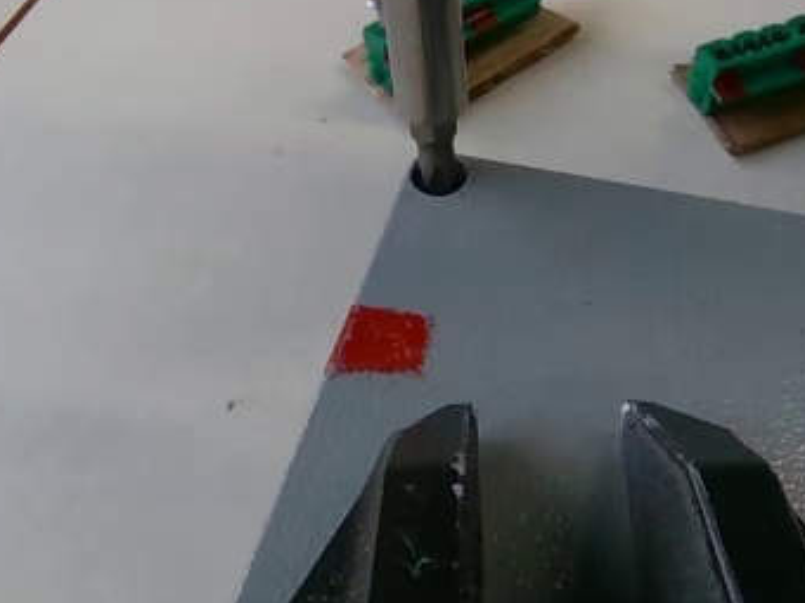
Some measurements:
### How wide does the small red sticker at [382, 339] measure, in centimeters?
1.1 cm wide.

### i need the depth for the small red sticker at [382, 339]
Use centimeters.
The small red sticker at [382, 339] sits about 11.3 cm away.

